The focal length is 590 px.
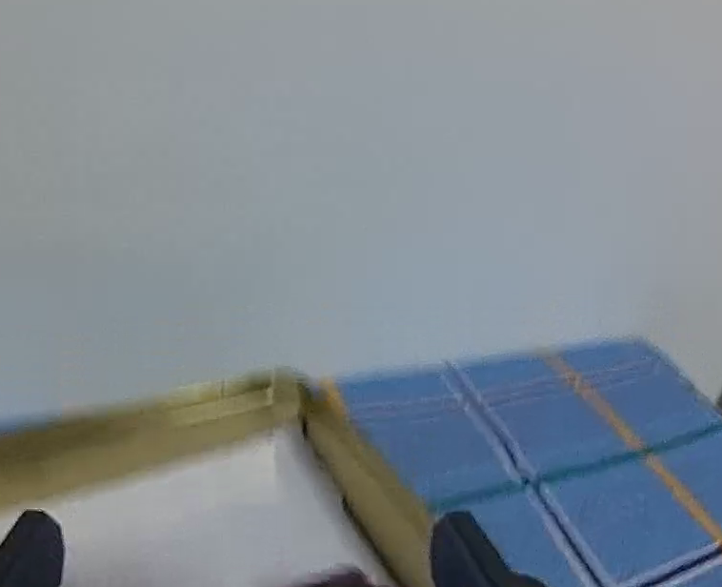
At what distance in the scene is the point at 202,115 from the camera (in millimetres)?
282

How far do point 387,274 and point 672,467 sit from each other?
19.6cm

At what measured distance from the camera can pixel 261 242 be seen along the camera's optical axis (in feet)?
1.034

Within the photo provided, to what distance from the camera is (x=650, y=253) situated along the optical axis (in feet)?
1.307

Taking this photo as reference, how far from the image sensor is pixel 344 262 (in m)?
0.333

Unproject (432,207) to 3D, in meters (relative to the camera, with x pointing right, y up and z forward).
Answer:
(0.042, 0.050, 0.337)

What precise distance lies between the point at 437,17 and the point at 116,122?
0.180m

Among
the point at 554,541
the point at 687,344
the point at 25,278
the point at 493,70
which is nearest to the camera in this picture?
the point at 554,541

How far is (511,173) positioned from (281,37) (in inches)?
6.11

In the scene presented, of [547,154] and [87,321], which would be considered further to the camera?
[547,154]

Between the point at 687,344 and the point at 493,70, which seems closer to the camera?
the point at 493,70

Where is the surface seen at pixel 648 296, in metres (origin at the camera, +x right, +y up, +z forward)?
(0.223, 0.004, 0.414)

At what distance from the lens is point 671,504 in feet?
0.803

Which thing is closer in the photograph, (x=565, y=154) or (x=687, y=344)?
(x=565, y=154)

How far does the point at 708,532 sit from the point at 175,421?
260mm

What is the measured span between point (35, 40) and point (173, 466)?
22.5cm

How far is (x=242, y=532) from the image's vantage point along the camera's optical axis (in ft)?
0.728

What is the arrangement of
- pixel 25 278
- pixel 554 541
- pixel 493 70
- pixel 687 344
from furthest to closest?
1. pixel 687 344
2. pixel 493 70
3. pixel 25 278
4. pixel 554 541

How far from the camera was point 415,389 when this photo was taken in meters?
0.346

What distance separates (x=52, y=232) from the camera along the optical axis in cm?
27.9

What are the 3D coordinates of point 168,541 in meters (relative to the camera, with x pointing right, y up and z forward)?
(-0.077, -0.101, 0.214)

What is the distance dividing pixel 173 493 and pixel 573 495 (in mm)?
188

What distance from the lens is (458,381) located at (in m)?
0.355
